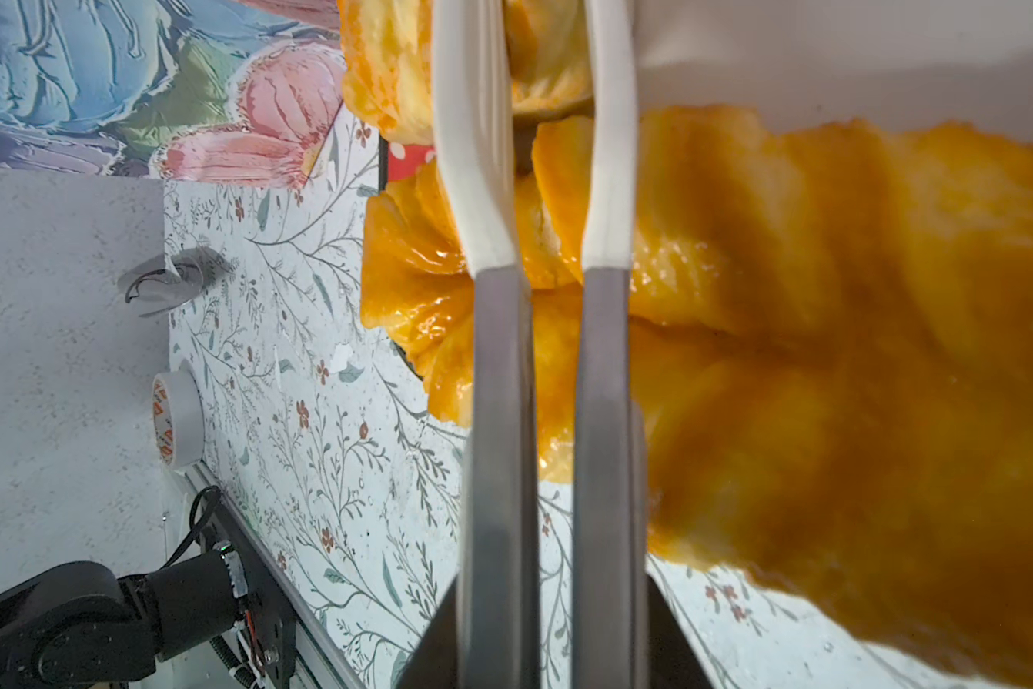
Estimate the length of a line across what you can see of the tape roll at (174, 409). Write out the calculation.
True size ≈ 9.1 cm
Opposite edges: (172, 370), (184, 467)
Apparent size = √((184 - 172)² + (467 - 370)²) = 98 px
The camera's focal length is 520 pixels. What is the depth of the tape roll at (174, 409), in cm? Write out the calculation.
Depth = focal length · true size / apparent size = 520 · 9.1 / 98 = 48.3 cm
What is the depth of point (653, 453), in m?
0.108
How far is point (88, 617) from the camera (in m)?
0.344
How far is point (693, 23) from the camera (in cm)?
13.9
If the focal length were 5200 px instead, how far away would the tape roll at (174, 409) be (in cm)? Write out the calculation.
Depth = focal length · true size / apparent size = 5200 · 9.1 / 98 = 482.9 cm
